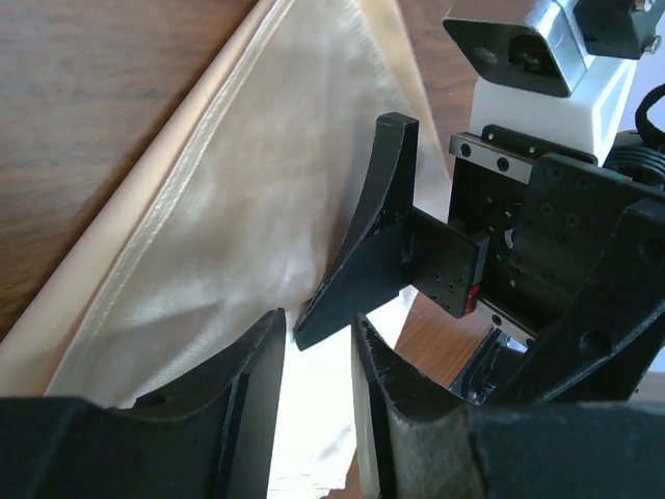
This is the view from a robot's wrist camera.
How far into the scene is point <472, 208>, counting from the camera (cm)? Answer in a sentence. It's roughly 21 cm from the lens.
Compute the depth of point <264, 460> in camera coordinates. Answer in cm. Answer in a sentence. Point <264, 460> sits about 8 cm away.
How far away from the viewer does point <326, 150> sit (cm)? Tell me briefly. Looks like 21 cm.
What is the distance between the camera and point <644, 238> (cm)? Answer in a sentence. It's about 11 cm away.
